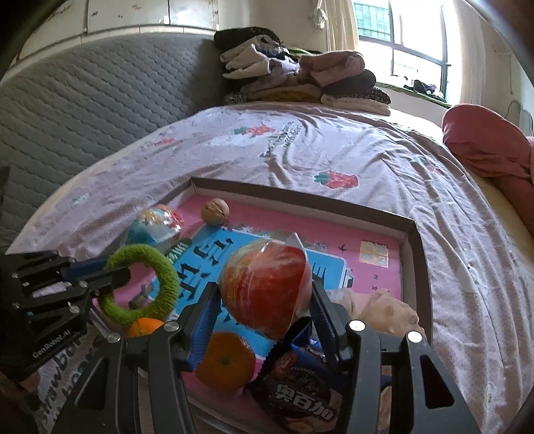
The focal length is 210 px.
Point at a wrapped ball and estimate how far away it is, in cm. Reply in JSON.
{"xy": [267, 283], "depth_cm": 9.2}
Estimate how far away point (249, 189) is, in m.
0.26
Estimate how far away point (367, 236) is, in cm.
20.7
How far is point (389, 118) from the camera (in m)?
0.74
